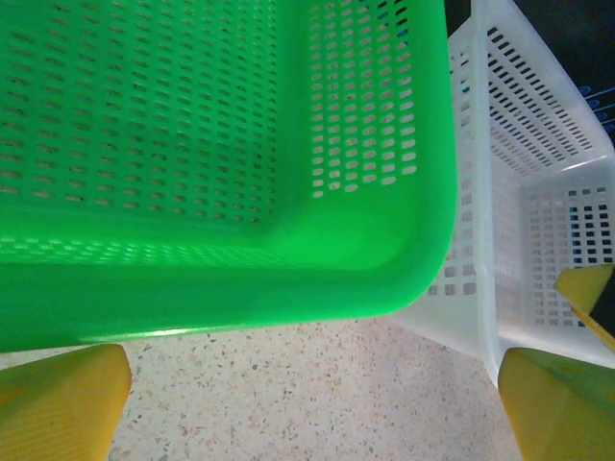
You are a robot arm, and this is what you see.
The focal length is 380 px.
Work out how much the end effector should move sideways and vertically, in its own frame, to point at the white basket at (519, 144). 23.0 cm to the right / 3.1 cm down
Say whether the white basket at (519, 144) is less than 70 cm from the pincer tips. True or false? true
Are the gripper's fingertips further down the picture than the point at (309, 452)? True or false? false
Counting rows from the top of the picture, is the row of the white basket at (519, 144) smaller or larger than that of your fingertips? smaller
